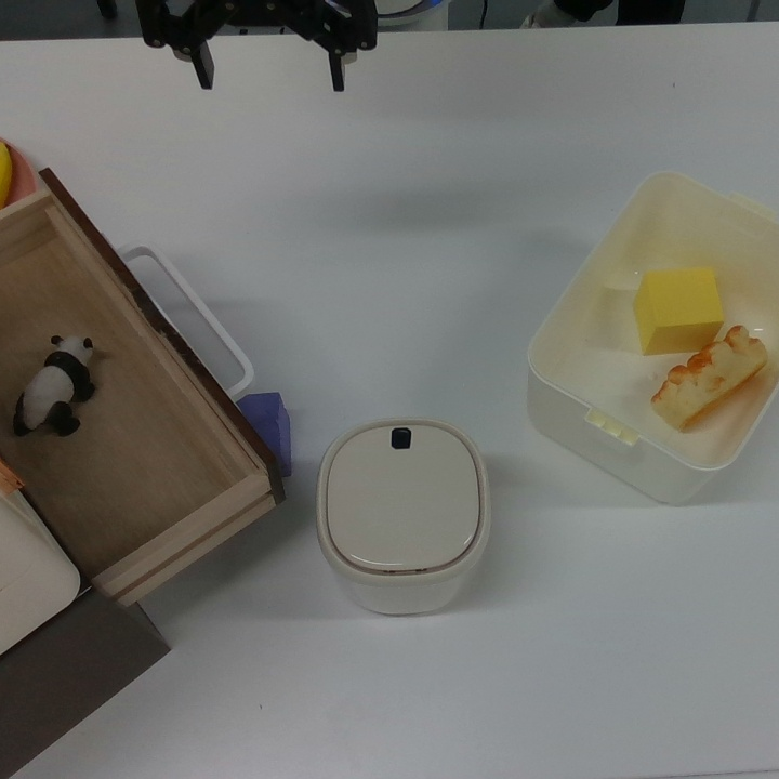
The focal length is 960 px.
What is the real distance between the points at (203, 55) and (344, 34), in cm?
10.2
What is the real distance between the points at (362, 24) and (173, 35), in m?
0.127
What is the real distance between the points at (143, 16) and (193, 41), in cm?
3.4
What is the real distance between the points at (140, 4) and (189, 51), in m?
0.046
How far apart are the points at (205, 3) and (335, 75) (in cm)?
9.9
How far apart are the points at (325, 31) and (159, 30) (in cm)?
10.7
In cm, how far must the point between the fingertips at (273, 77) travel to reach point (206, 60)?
4.7
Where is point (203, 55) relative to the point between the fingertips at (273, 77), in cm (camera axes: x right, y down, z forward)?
-4.3, -0.7, -2.3
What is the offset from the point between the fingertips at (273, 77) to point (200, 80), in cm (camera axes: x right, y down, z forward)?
-4.8, 0.7, -1.4
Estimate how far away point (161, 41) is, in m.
0.631
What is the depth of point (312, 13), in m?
0.625
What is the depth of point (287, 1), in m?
0.599
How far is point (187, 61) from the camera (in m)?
0.656
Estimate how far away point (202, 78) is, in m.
0.667
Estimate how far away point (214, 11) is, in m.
0.596
